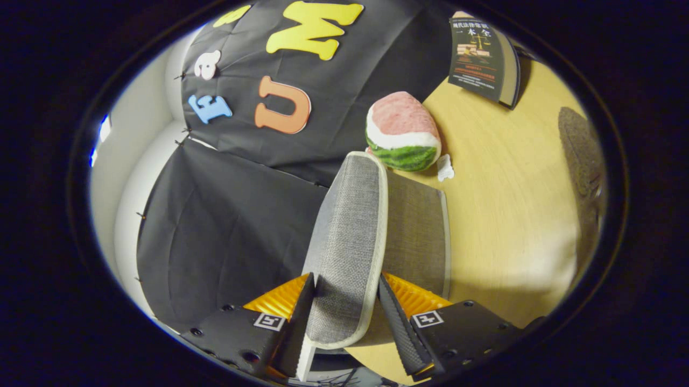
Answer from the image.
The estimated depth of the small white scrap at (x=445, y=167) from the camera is 29.8 cm.
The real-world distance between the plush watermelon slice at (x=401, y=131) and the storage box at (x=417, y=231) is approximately 20.8 cm.
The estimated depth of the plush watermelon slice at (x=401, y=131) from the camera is 29.1 cm.
